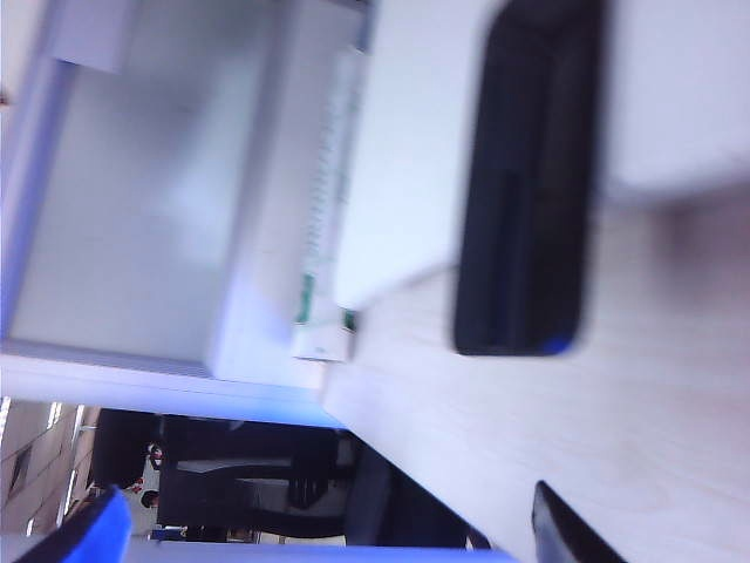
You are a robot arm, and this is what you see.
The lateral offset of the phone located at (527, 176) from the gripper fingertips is 6.0 cm right.
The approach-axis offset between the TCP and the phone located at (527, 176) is 12.5 cm.
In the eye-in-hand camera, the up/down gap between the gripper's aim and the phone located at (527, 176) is 1.2 cm up.
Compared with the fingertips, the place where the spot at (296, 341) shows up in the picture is higher.
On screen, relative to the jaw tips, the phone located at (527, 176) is higher.
